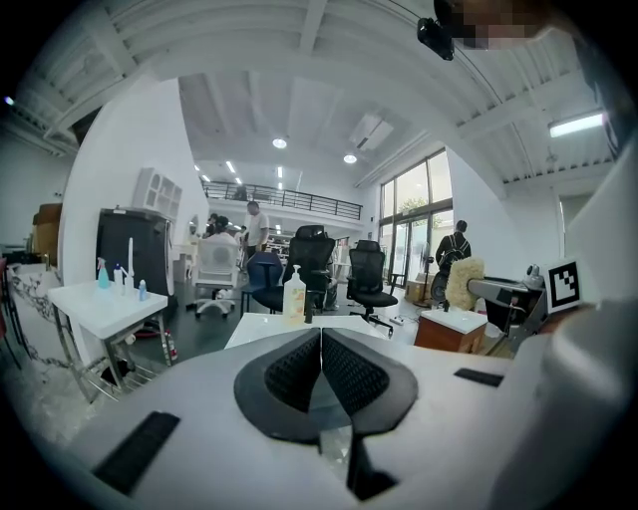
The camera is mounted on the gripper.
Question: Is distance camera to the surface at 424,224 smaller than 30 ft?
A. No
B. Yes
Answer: B

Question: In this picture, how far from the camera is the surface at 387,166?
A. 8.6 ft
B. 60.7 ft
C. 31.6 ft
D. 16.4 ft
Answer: D

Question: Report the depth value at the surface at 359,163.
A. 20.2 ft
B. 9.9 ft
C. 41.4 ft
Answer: A

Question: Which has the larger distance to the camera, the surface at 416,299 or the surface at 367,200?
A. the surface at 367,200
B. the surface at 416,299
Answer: A

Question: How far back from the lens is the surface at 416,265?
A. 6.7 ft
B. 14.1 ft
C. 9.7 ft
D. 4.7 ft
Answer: B

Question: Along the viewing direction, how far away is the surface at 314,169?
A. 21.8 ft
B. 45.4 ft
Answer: A

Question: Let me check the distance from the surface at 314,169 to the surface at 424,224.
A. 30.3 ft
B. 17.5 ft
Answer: B

